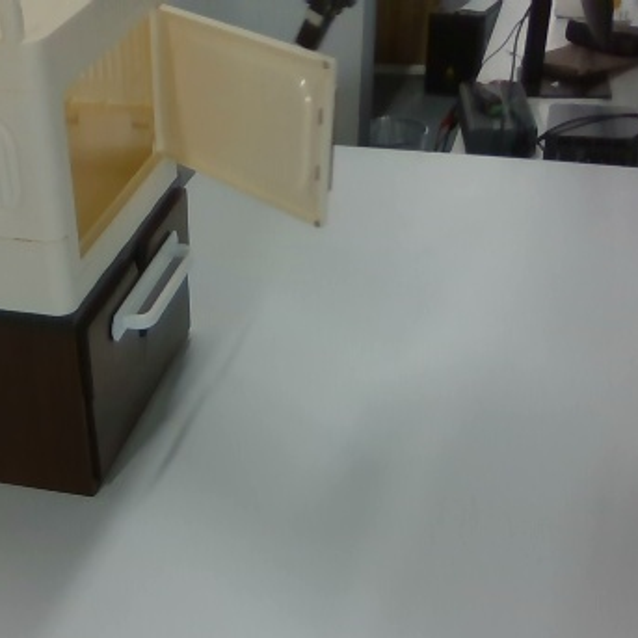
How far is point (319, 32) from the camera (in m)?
1.092
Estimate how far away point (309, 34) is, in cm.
109.1
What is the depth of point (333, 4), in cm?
106.7
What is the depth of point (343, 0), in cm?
107.8
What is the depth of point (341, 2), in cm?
107.8
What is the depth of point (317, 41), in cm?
109.9
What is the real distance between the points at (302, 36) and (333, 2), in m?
0.045
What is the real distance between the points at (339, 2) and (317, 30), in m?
0.032
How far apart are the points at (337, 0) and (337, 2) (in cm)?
0.3
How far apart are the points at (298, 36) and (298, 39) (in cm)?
0.8
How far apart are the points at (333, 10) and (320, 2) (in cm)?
3.4
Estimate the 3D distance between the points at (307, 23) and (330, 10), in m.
0.027
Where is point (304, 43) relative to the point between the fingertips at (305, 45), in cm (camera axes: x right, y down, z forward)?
-0.3, 0.1, -0.7
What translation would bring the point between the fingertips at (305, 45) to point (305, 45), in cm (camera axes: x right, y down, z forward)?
-0.1, 0.2, -0.7
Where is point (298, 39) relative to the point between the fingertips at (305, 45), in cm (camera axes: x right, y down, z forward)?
-0.8, -0.4, -0.5
